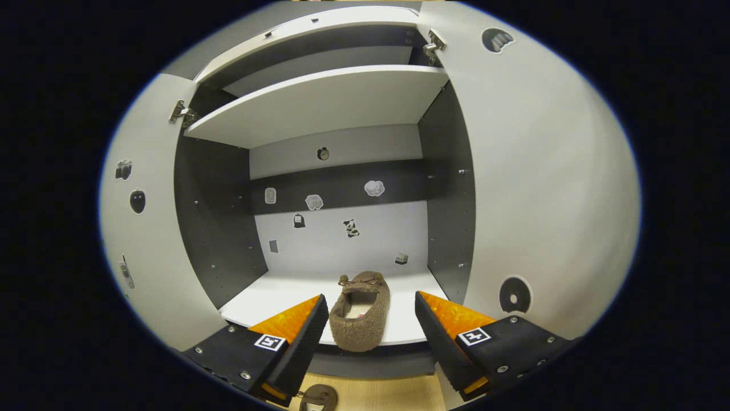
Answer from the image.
### Which has the larger depth value, pixel (363,150) or pixel (459,85)?
Pixel (363,150) is the more distant one.

### Which has the larger depth value, pixel (366,192) or pixel (273,89)?
Pixel (366,192) is the more distant one.

### Which has the larger depth value, pixel (287,214) or pixel (218,173)?
Pixel (287,214) is the more distant one.

